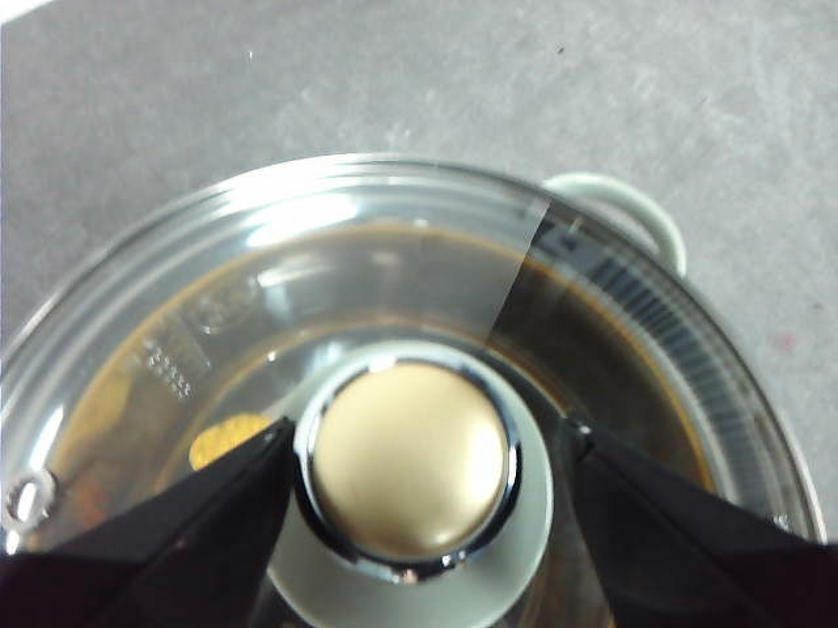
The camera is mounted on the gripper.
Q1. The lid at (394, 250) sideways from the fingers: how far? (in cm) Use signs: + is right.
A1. -1.3

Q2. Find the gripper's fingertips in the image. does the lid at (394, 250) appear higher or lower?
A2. higher

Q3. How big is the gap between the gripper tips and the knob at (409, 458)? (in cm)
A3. 1.4

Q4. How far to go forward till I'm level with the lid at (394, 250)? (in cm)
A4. 10.8

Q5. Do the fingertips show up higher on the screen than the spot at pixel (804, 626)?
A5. yes

